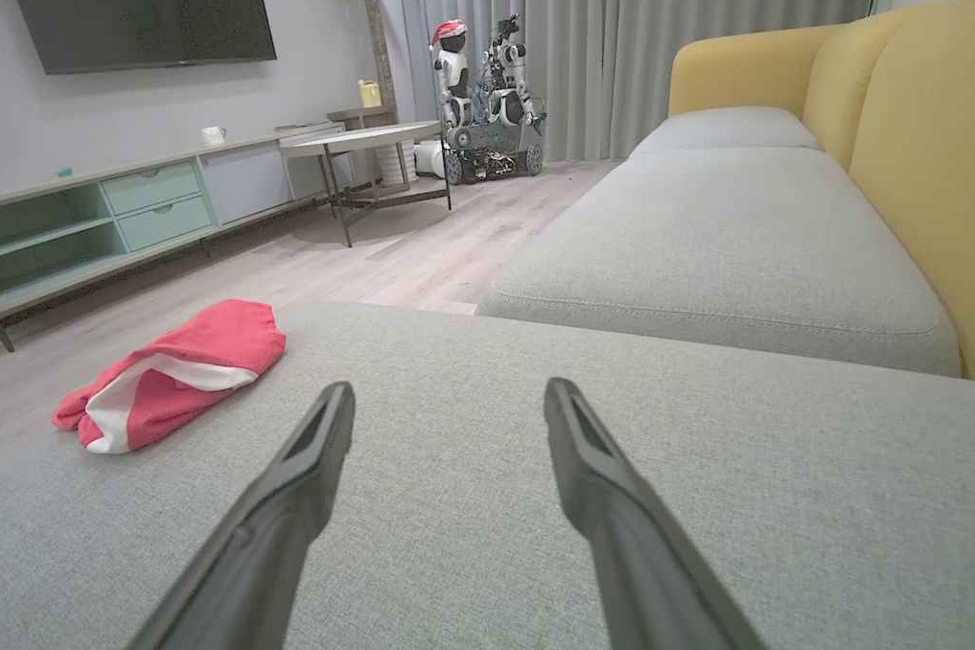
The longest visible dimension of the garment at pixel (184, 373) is 207 millimeters.
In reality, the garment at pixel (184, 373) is 70 millimeters wide.
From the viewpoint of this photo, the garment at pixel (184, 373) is 398 millimeters away.
